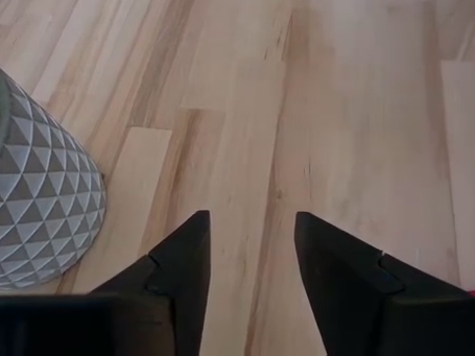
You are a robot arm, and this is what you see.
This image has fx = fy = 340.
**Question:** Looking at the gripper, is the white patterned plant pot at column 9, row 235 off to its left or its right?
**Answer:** left

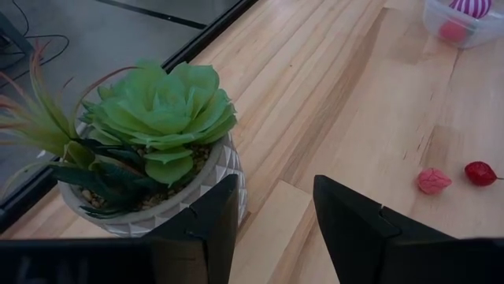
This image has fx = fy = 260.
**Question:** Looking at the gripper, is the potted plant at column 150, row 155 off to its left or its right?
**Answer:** left

